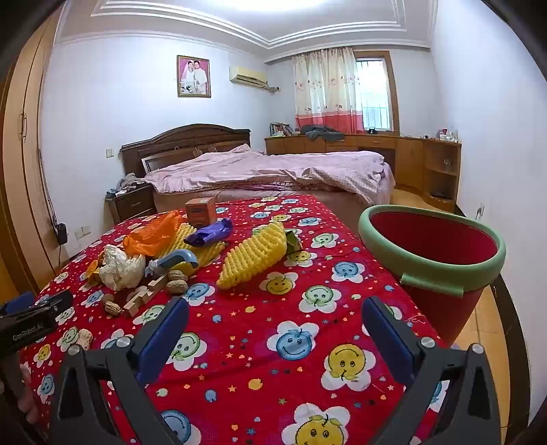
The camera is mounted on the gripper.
Depth comparison of point (285, 166) and point (139, 319): the farther is point (285, 166).
Depth comparison of the yellow foam netting located at (253, 257) and point (226, 143): the farther is point (226, 143).
Depth comparison of point (334, 275) and point (357, 343): the farther is point (334, 275).
Depth comparison of point (338, 76) and point (146, 125): the farther is point (338, 76).
The segment joining the yellow foam netting located at (253, 257) and point (139, 319) has a length of 133 millimetres.
